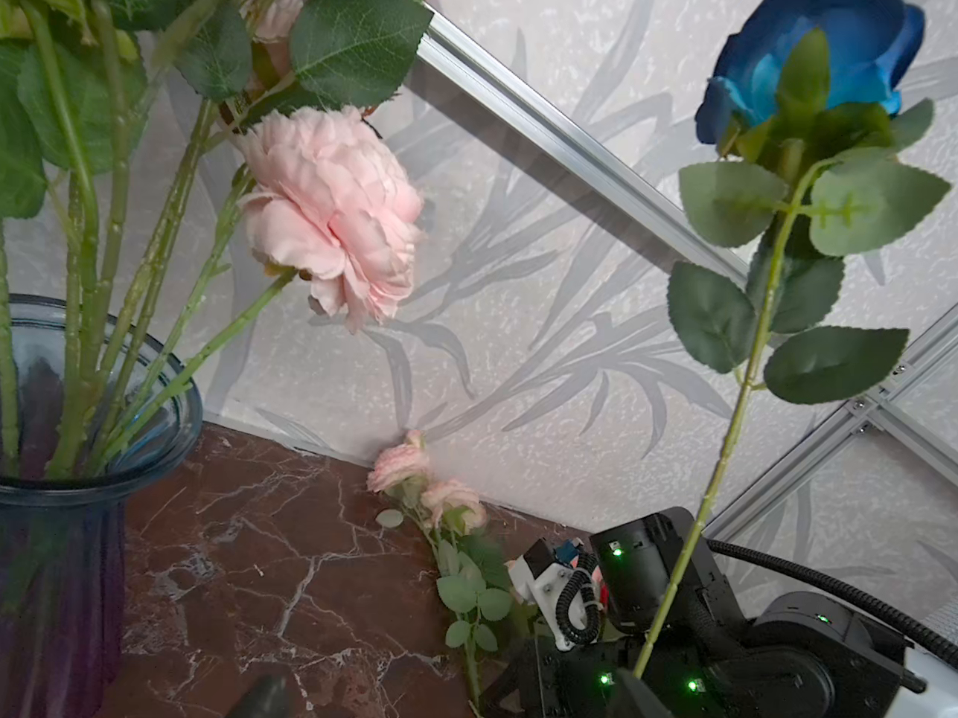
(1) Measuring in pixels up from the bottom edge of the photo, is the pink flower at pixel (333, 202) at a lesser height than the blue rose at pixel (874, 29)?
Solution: yes
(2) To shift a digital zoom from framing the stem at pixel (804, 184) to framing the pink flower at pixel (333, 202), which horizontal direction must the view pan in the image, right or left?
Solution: left
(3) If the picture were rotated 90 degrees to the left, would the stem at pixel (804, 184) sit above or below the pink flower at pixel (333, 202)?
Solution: above
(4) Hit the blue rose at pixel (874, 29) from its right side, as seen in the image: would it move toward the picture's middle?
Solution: yes
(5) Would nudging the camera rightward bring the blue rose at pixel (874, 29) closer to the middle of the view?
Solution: yes
